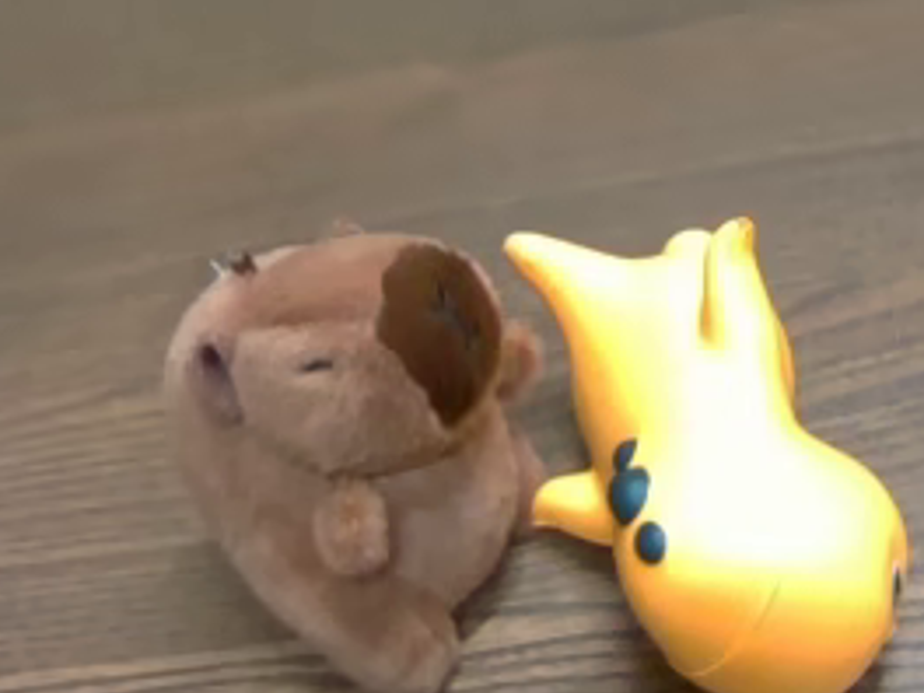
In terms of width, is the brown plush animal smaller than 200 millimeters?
Yep
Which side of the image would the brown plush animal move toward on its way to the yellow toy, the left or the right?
Right
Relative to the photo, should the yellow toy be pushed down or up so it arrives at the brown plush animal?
Up
